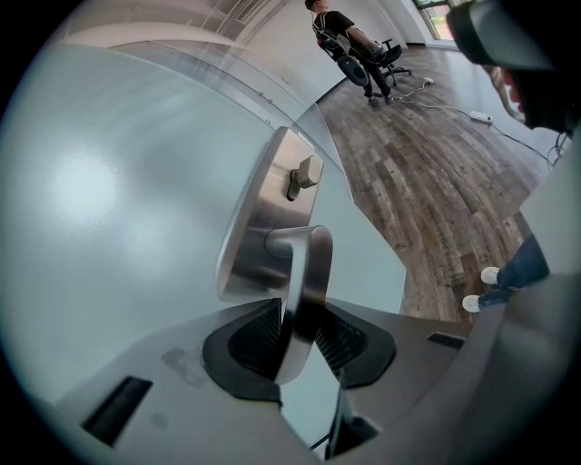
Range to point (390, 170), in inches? 40.3 in or so.
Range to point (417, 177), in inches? 32.7 in or so.
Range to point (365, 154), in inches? 51.1 in or so.
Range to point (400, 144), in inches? 39.4 in or so.
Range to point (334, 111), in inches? 86.2 in or so.
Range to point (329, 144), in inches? 61.4 in or so.
